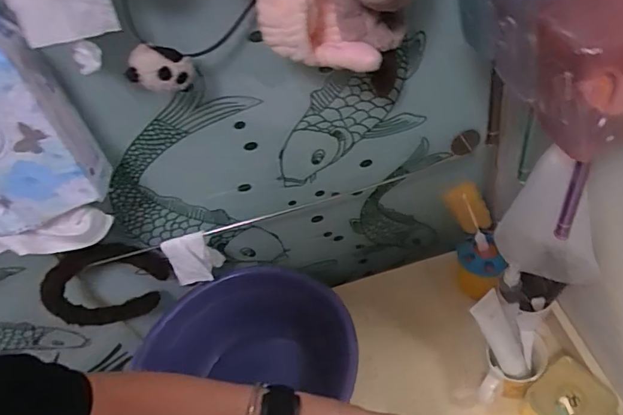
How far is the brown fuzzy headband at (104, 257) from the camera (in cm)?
74.5
